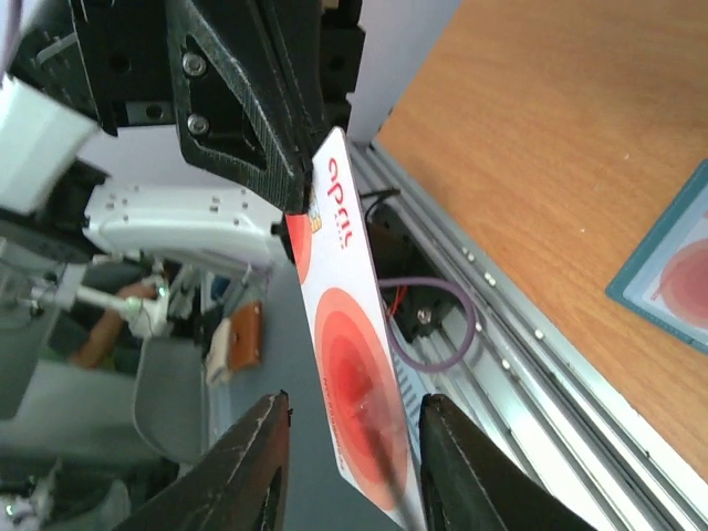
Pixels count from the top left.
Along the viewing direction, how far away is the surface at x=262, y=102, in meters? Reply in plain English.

From where the picture was taken, the surface at x=262, y=102 is about 0.112 meters away.

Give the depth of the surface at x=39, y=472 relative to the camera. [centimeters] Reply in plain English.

From the lens, the surface at x=39, y=472 is about 244.3 centimeters away.

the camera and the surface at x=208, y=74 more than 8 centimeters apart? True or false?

true

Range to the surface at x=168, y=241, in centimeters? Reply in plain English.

The distance from the camera to the surface at x=168, y=241 is 42.1 centimeters.

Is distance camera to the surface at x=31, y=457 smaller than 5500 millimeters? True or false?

true

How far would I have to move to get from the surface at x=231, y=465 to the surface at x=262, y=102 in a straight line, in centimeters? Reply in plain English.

Between the surface at x=231, y=465 and the surface at x=262, y=102, the distance is 8.6 centimeters.

